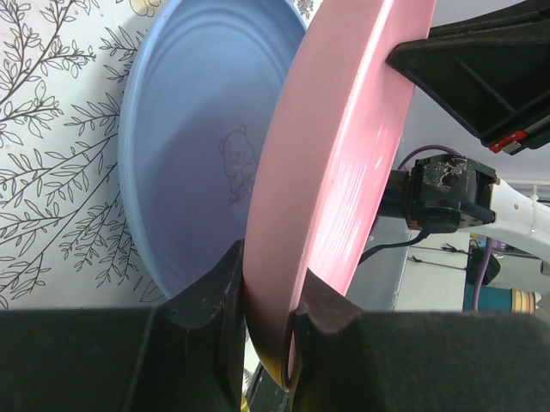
point (x=221, y=232) z distance from camera: 21.3 centimeters
point (x=327, y=312)–point (x=214, y=196) distance: 14.2 centimeters
dist point (x=334, y=305) to point (x=221, y=232): 14.2 centimeters
camera-to-point (x=214, y=196) distance: 20.6 centimeters
point (x=442, y=89) observed depth: 19.4 centimeters
depth at point (x=327, y=312): 7.5 centimeters
straight-line distance point (x=125, y=197) to point (x=442, y=89): 18.1 centimeters
